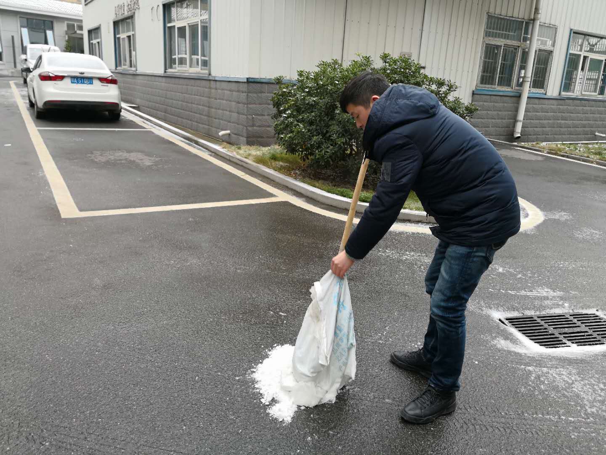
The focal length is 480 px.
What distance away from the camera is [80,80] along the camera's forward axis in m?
11.8

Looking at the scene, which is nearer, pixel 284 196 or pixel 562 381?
pixel 562 381

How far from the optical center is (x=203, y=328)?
3355 millimetres

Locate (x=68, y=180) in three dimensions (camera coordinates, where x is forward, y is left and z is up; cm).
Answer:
(703, 340, 68)

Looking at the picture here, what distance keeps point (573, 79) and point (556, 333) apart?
1451 cm

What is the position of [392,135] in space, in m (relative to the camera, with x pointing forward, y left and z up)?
(2.26, -0.42, 0.43)

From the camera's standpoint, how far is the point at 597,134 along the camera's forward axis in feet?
51.2

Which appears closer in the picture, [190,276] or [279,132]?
[190,276]

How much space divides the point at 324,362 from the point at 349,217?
78 cm

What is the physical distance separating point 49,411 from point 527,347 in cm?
300

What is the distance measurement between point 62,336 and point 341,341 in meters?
1.84

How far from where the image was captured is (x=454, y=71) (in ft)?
40.5

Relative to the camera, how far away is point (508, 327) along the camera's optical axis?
3633 mm

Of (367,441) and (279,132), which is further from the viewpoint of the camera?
(279,132)

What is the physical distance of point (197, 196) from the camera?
663 centimetres

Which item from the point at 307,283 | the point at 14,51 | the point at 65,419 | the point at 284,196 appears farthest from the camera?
the point at 14,51

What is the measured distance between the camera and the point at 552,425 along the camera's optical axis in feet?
8.51

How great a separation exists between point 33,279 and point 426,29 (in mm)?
10216

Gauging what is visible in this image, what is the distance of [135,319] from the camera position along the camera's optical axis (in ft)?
11.2

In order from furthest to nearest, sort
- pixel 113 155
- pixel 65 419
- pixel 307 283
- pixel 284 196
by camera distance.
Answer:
pixel 113 155 → pixel 284 196 → pixel 307 283 → pixel 65 419

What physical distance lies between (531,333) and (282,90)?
5.92 meters

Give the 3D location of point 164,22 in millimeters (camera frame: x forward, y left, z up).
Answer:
(13406, 3822, 5660)

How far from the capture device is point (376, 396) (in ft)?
9.11
